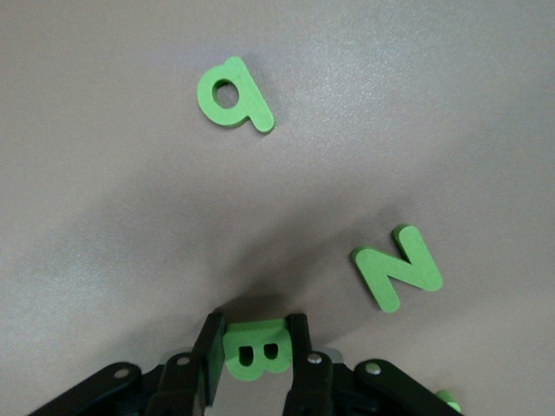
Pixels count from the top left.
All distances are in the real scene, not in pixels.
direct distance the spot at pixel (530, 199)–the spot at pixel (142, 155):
17 cm
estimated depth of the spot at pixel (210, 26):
14 cm
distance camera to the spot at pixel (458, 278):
15 cm
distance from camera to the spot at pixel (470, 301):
15 cm
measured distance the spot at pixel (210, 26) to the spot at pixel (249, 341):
13 cm
